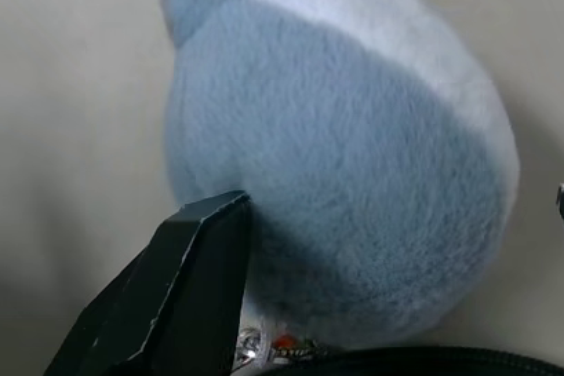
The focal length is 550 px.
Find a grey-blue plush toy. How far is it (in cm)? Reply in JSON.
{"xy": [327, 97], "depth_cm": 9.0}
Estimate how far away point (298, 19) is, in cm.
9.3
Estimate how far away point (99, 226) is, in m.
0.153
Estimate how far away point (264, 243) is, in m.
0.096
